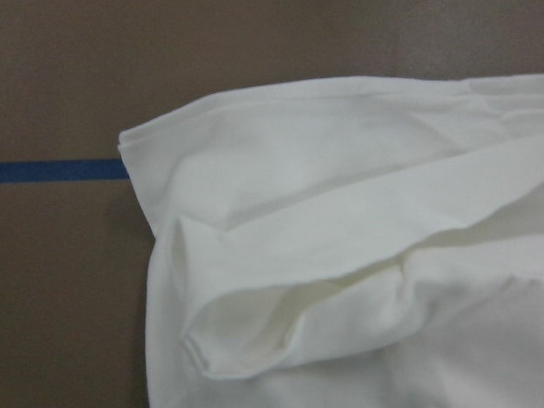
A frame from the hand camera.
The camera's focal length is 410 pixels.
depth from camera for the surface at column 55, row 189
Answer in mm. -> Close to 190 mm.
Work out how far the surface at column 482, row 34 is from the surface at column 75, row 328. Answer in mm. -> Estimated: 239 mm.
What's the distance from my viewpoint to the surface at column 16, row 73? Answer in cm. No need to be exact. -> Maybe 20 cm.
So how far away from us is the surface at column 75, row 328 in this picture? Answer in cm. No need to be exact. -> Around 18 cm.
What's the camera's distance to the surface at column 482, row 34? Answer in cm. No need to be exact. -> It's about 21 cm away.
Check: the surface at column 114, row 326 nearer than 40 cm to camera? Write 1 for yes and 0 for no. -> 1
